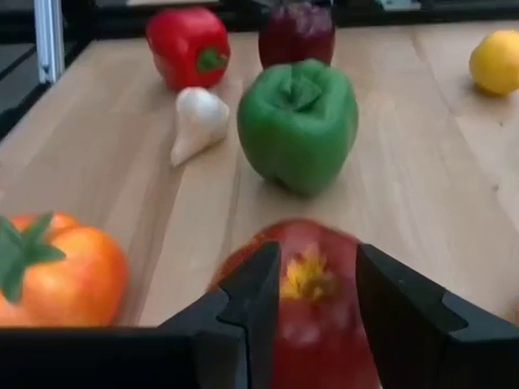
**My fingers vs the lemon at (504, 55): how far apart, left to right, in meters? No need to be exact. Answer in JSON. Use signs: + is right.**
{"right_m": 0.18}

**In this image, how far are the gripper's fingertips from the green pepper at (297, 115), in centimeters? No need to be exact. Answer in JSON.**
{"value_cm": 12}

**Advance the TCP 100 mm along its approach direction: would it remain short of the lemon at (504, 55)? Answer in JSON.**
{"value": true}

